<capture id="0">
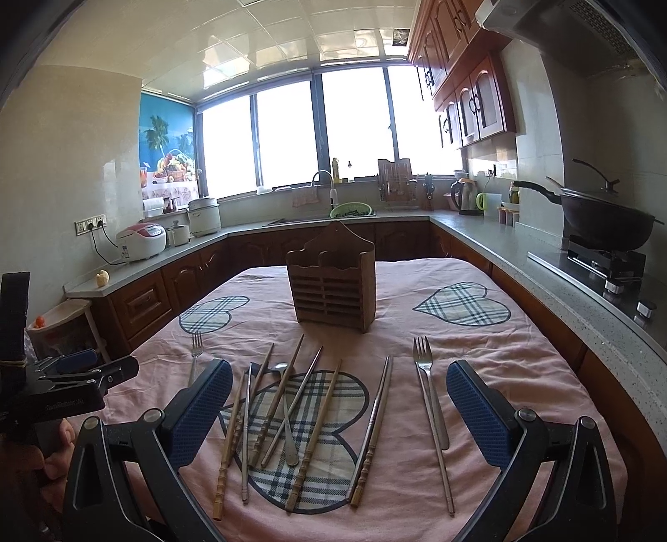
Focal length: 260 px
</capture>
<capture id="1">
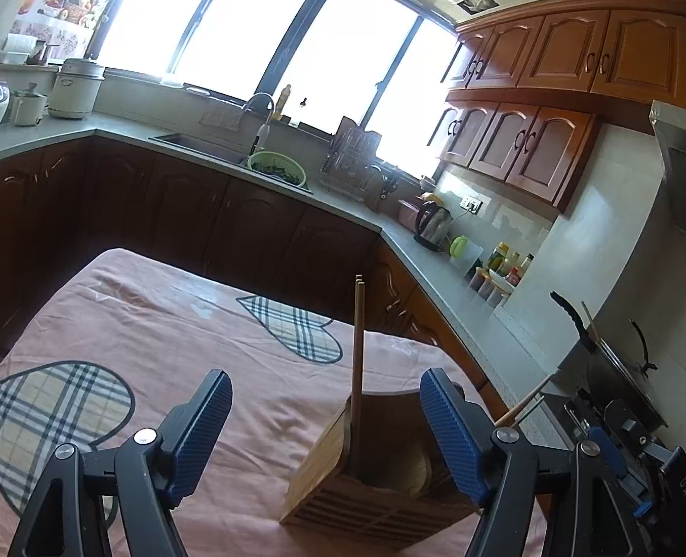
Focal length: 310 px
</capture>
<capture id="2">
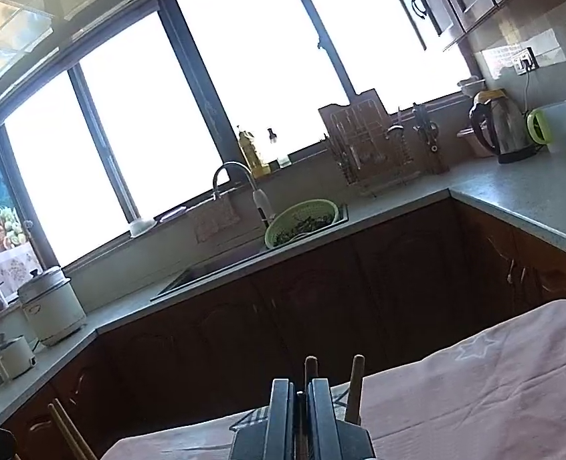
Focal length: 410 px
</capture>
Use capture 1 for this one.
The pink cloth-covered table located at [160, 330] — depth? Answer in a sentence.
The pink cloth-covered table located at [160, 330] sits 362 mm from the camera.

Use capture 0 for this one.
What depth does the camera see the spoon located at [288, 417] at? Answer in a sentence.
Measured from the camera, the spoon located at [288, 417] is 272 mm away.

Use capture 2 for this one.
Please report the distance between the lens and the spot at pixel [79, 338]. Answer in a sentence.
In camera coordinates, the spot at pixel [79, 338] has a depth of 1475 mm.

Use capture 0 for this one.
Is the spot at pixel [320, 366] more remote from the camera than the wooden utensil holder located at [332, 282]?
No.

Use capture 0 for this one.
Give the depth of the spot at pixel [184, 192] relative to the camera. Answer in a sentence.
Seen from the camera, the spot at pixel [184, 192] lies at a depth of 2099 mm.

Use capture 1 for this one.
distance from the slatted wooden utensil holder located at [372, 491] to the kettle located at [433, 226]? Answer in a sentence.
A straight line from the slatted wooden utensil holder located at [372, 491] to the kettle located at [433, 226] would be 1498 mm long.

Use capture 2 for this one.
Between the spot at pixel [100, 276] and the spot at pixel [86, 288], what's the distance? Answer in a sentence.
As the crow flies, the spot at pixel [100, 276] to the spot at pixel [86, 288] is 141 mm.

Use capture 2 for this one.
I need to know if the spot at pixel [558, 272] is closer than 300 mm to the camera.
No.

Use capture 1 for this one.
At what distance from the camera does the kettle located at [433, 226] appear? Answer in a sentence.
The kettle located at [433, 226] is at a depth of 1554 mm.

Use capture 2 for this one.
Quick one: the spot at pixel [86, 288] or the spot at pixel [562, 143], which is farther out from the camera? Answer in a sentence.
Of the spot at pixel [562, 143] and the spot at pixel [86, 288], the one with the larger depth is the spot at pixel [86, 288].

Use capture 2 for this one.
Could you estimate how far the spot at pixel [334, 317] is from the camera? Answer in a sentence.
The distance between the lens and the spot at pixel [334, 317] is 1390 mm.

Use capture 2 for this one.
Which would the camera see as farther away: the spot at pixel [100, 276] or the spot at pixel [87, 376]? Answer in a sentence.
Ranking the spot at pixel [100, 276] and the spot at pixel [87, 376] by depth, the farther comes out as the spot at pixel [100, 276].

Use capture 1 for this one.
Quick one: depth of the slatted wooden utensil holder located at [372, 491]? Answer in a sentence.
The distance between the lens and the slatted wooden utensil holder located at [372, 491] is 188 mm.

